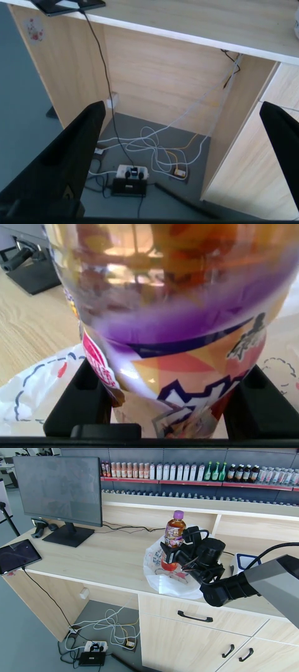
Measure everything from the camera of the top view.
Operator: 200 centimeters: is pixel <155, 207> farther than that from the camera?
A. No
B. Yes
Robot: A
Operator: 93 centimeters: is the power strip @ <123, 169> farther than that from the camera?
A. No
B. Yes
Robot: B
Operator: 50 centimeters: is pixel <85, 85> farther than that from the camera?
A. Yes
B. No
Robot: A
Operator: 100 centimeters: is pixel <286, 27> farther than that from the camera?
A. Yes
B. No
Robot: B
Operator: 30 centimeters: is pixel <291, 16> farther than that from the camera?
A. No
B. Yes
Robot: B
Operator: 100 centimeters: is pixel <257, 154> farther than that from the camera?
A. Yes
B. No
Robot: B
